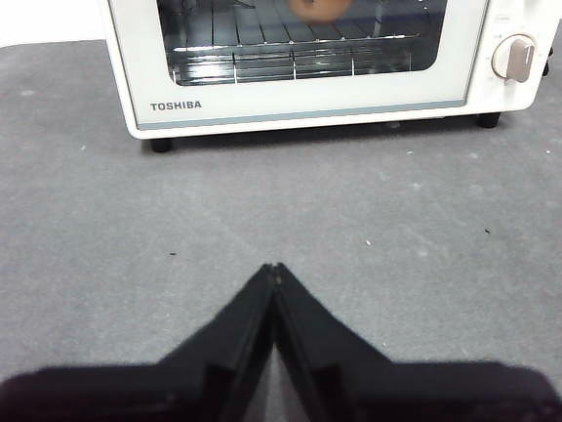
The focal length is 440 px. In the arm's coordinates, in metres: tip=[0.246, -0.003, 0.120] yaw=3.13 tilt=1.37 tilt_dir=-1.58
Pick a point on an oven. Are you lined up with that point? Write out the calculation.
Oven: pixel (474, 23)
Spot straight below the gripper: below the image
Gap right in the image: about 0.164 m
Gap up in the image: about 0.286 m
Image right, in the arm's axes = (cos(yaw), sin(yaw)) = (cos(3.13), sin(3.13)) = (-1.000, 0.012)
Image up, in the arm's axes = (-sin(yaw), cos(yaw)) = (-0.012, -1.000)
Move = gap right * image right + gap up * image up = 0.164 * (-1.000, 0.012) + 0.286 * (-0.012, -1.000) = (-0.167, -0.284) m
Goal = tip + move = (0.246, -0.003) + (-0.167, -0.284) = (0.079, -0.287) m
Distance to move = sqrt((-0.167)^2 + (-0.284)^2) = 0.329 m
Lined up (within 0.02 m)? 0.329 >= 0.02, so no
